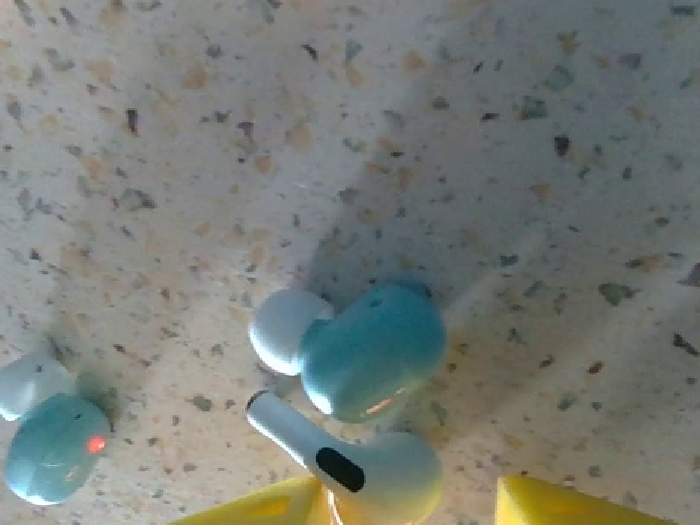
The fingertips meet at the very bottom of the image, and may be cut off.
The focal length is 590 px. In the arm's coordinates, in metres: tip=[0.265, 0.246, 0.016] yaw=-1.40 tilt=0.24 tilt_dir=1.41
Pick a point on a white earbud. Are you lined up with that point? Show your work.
White earbud: at (363, 480)
Where the gripper would land: (411, 506)
Gap right in the picture ≈ -0.005 m
Gap up in the picture ≈ 0.011 m
Picture right, in the arm's axes = (cos(yaw), sin(yaw)) = (cos(-1.40), sin(-1.40)) = (0.170, -0.985)
Picture up, in the arm's axes = (-sin(yaw), cos(yaw)) = (0.985, 0.170)
Move = gap right · picture right + gap up · picture up = -0.005 · (0.170, -0.985) + 0.011 · (0.985, 0.170) = (0.010, 0.007) m
Target = tip + move = (0.265, 0.246) + (0.010, 0.007) = (0.275, 0.253) m
Distance to move = √(0.010² + 0.007²) = 0.012 m
Lined up (within 0.02 m)? 0.012 < 0.02, so yes
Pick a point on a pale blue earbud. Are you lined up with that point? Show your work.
Pale blue earbud: at (363, 349)
Where the gripper would land: (411, 506)
Gap right in the picture ≈ -0.005 m
Gap up in the picture ≈ 0.029 m
Picture right, in the arm's axes = (cos(yaw), sin(yaw)) = (cos(-1.40), sin(-1.40)) = (0.170, -0.985)
Picture up, in the arm's axes = (-sin(yaw), cos(yaw)) = (0.985, 0.170)
Move = gap right · picture right + gap up · picture up = -0.005 · (0.170, -0.985) + 0.029 · (0.985, 0.170) = (0.028, 0.010) m
Target = tip + move = (0.265, 0.246) + (0.028, 0.010) = (0.293, 0.256) m
Distance to move = √(0.028² + 0.010²) = 0.030 m
Lined up (within 0.02 m)? 0.030 ≥ 0.02, so no
